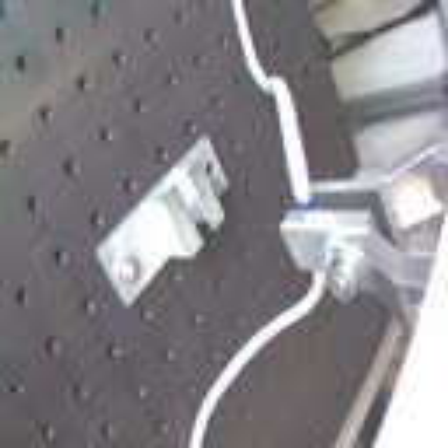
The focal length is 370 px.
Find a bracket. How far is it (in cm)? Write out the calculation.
Location: (162, 225)
Endpoints: (114, 283), (222, 169)
Size in the image = √((222 - 114)² + (283 - 169)²) = 157 px
Actual size ≈ 9.2 cm
Distance = focal length · actual size / size in the image = 370 · 9.2 / 157 = 21.7 cm
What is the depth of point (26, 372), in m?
0.176
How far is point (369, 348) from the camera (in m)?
0.368
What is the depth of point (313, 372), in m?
0.312
